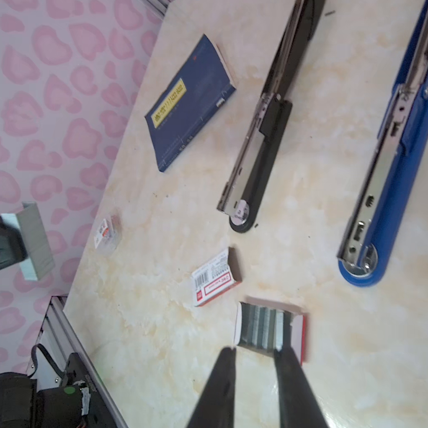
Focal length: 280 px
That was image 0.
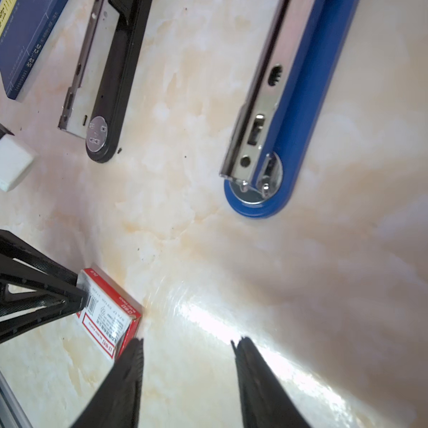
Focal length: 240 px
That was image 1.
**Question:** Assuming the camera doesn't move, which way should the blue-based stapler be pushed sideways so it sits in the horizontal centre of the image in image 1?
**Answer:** left

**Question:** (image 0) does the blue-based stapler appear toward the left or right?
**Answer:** right

